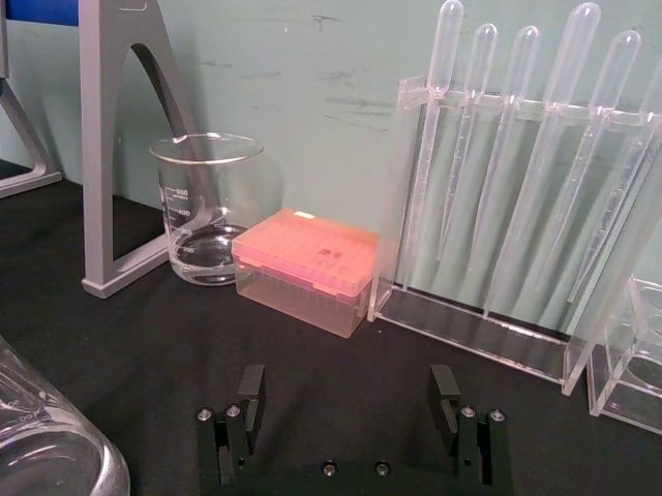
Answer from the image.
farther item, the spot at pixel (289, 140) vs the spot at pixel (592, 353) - the spot at pixel (289, 140)
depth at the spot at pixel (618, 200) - 27 cm
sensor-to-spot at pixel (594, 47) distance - 25 cm
